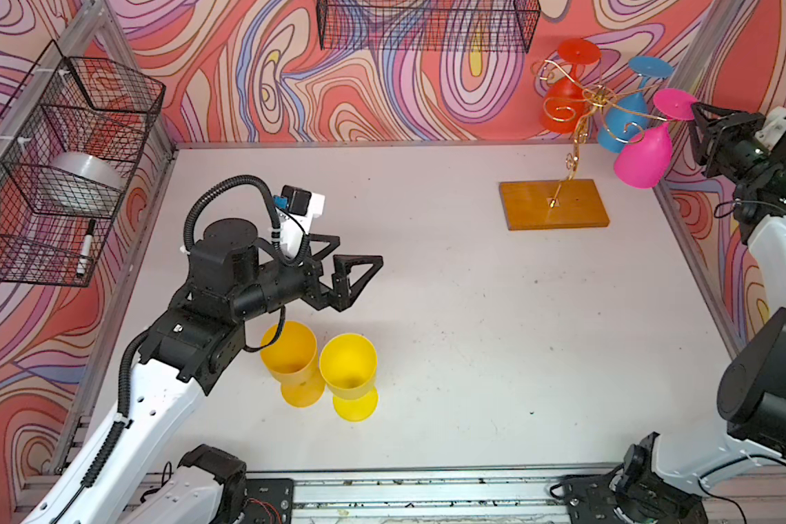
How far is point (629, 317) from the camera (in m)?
0.96
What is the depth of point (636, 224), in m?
1.09
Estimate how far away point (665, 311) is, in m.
0.96
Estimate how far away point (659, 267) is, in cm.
102.5
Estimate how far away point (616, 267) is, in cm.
102.4
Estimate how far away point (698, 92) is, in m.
1.11
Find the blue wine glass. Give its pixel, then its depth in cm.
(622, 115), 95.5 cm
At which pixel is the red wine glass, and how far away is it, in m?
(565, 101), 0.965 m
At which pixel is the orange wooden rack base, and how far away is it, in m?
(558, 203), 1.106 m
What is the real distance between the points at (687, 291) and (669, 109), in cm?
39.3
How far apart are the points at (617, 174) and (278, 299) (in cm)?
67.9
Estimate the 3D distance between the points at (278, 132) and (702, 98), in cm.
96.4
